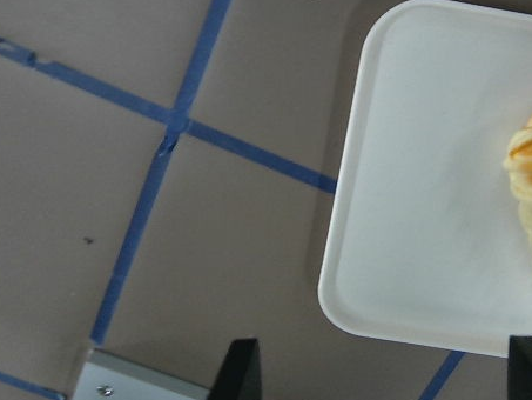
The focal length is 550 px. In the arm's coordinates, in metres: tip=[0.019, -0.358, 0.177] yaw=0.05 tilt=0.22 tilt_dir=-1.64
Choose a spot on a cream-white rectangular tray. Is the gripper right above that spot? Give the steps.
Cream-white rectangular tray: at (429, 264)
Where the gripper would land: (368, 163)
Gap right in the image ≈ 0.040 m
Gap up in the image ≈ -0.070 m
Image right, in the arm's axes = (cos(yaw), sin(yaw)) = (cos(0.05), sin(0.05)) = (0.999, 0.050)
Image up, in the arm's axes = (-sin(yaw), cos(yaw)) = (-0.050, 0.999)
Move = gap right × image right + gap up × image up = 0.040 × (0.999, 0.050) + (-0.070) × (-0.050, 0.999) = (0.043, -0.068) m
New position = tip + move = (0.019, -0.358) + (0.043, -0.068) = (0.062, -0.426) m
Length of the move = √(0.043² + (-0.068)²) = 0.080 m
Lined up (within 0.02 m)? 0.080 ≥ 0.02, so no
